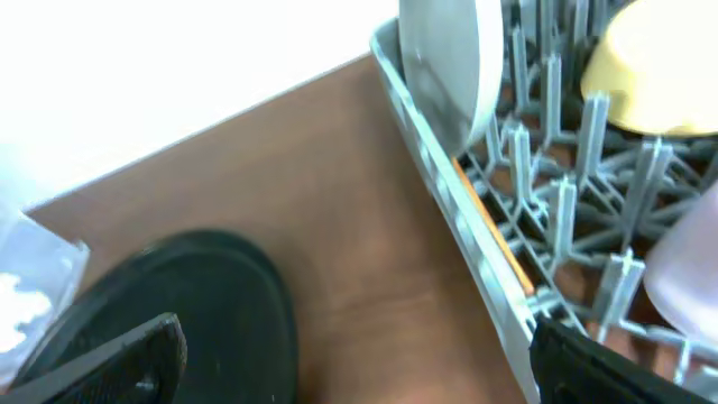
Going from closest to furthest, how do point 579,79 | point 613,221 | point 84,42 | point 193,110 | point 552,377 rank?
point 552,377, point 613,221, point 579,79, point 84,42, point 193,110

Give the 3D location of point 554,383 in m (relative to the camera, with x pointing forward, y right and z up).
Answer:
(0.084, 0.046, -0.042)

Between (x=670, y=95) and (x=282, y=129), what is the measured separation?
0.432 meters

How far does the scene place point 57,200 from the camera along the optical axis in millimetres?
693

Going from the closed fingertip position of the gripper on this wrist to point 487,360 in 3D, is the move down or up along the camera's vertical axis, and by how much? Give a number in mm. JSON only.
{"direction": "down", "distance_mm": 76}

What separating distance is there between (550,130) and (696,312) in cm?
17.7

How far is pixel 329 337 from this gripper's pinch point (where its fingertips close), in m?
0.229

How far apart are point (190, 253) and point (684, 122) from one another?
47.5cm

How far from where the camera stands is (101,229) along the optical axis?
56.1 centimetres

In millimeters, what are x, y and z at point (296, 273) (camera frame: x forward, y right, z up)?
(362, -59, -72)

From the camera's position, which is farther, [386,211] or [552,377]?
[386,211]

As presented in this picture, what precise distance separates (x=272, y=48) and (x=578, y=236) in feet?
1.561

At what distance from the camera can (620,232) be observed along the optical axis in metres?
0.250

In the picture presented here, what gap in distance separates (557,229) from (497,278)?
8.1cm

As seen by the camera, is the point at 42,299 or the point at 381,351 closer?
the point at 381,351

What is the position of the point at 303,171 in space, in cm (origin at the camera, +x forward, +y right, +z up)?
(45.4, -6.5, 3.7)

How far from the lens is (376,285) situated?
1.050 ft

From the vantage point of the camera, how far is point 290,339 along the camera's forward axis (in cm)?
31.5

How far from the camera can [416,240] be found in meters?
0.331

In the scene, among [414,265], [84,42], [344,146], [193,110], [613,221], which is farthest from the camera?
[193,110]

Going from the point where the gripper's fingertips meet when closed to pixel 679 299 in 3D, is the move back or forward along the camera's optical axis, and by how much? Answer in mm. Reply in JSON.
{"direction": "forward", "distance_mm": 95}

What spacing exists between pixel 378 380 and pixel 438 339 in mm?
54

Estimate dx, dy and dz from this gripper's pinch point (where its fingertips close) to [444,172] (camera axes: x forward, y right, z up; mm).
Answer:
(136, 57, 53)

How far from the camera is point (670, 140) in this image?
0.265 metres

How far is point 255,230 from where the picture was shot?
1.390ft

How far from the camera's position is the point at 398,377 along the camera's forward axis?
26.7 cm

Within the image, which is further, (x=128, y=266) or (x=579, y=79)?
(x=128, y=266)
